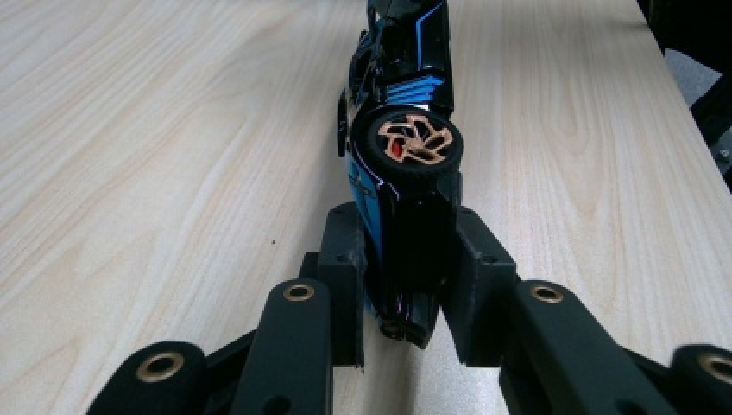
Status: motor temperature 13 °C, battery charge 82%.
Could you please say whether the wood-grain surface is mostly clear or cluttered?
The surface is mostly clear.
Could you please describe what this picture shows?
A black gripper has a shiny black and blue toy car between its jaws, over a pale wood-grain surface.
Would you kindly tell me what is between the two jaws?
A black and blue toy car is between the jaws.
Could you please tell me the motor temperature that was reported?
The reported motor temperature is 13 °C.
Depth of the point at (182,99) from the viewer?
189 mm
